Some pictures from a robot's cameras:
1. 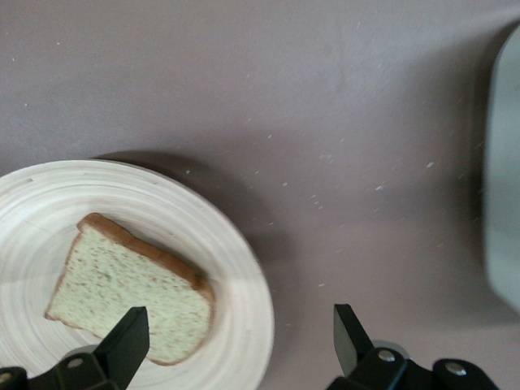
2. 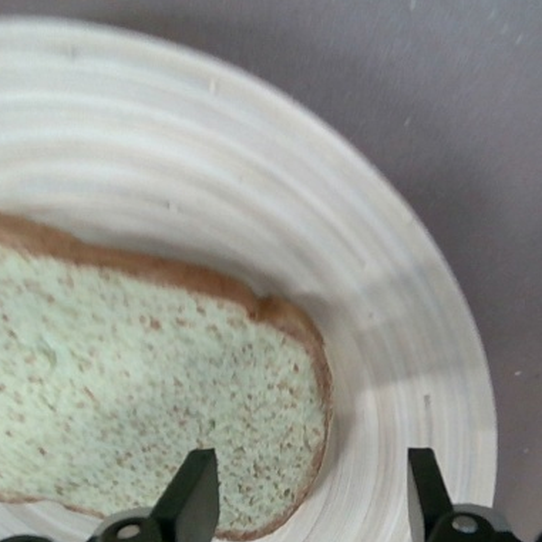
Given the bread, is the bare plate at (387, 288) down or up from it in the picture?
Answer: up
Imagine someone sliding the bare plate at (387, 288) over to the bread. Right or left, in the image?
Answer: left
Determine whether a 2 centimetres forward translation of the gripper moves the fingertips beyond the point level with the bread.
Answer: no
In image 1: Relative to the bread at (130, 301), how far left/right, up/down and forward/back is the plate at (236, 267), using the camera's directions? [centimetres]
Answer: right by 9.6, up by 3.4, back by 1.5
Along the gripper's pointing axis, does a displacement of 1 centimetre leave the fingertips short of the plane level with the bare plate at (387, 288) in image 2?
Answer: yes
